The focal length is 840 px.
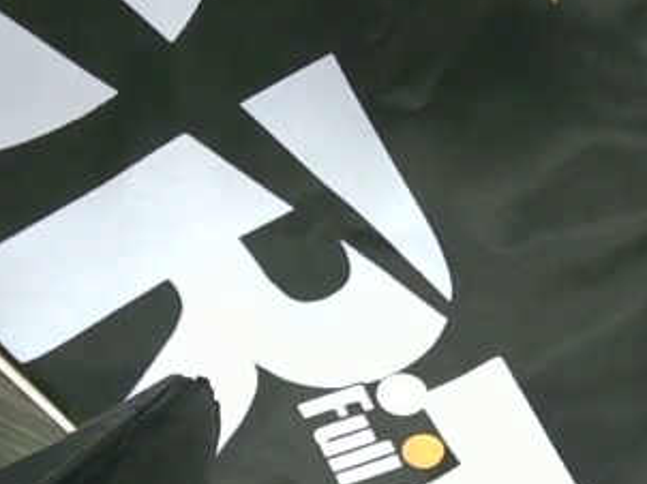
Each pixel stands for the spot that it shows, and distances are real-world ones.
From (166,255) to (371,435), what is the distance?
7.5 centimetres

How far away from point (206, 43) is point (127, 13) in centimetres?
1.6

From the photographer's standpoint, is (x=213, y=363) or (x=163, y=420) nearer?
(x=163, y=420)

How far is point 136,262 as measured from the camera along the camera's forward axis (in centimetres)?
20.3

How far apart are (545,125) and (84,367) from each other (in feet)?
0.415

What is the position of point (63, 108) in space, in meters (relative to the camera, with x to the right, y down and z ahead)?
(-0.053, -0.027, 0.186)

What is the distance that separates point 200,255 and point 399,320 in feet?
0.168

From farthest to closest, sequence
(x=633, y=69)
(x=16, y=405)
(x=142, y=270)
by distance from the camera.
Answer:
(x=16, y=405)
(x=142, y=270)
(x=633, y=69)

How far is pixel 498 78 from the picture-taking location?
0.610ft

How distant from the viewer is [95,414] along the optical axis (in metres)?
0.225

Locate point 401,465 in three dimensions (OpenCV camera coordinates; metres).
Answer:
(0.022, 0.063, 0.235)

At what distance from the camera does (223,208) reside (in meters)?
0.198

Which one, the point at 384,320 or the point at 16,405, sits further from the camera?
the point at 16,405

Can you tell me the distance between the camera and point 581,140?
0.192 meters

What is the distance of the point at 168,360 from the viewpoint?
217 mm

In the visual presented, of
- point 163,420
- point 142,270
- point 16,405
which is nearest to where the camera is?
point 163,420

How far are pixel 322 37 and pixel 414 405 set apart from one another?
0.100 meters

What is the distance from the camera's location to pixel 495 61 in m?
0.184

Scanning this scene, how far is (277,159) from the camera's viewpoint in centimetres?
19.3

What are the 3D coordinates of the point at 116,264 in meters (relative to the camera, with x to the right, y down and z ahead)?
(-0.047, 0.005, 0.204)

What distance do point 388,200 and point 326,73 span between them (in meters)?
0.033

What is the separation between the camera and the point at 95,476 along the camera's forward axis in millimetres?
109

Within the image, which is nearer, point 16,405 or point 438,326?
point 438,326
